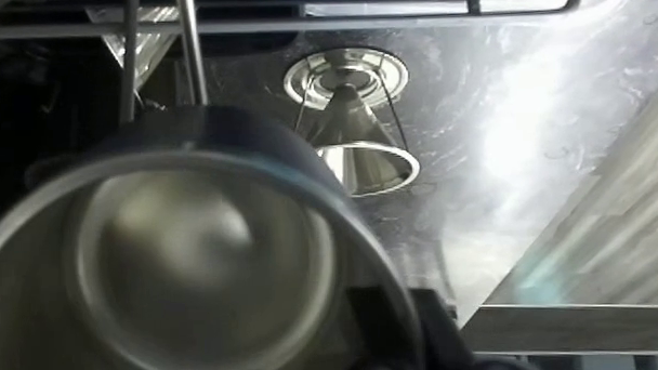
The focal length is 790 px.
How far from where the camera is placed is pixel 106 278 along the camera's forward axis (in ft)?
0.681

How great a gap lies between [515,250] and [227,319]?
0.921m

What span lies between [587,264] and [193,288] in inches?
169.67

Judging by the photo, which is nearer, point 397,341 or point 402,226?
point 397,341

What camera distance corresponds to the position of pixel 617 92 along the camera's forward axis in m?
0.688

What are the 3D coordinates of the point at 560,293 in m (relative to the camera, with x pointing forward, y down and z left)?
(4.864, 0.658, -1.372)

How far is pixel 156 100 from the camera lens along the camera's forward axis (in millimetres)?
566

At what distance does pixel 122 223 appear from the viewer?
21.0 centimetres

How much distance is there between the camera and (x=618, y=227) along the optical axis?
3709 millimetres

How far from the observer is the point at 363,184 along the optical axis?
2.141 ft

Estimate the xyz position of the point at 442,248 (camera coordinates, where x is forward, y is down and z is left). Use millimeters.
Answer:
(1083, 86, -150)

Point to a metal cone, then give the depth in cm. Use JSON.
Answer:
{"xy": [362, 150], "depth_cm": 63.1}

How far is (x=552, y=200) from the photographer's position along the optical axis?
36.22 inches

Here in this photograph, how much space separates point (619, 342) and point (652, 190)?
86.46 inches

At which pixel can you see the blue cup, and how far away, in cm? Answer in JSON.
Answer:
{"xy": [180, 274], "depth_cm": 21.7}

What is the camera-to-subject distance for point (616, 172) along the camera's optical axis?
10.192ft

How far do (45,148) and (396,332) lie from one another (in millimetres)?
533

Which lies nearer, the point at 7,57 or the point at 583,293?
the point at 7,57
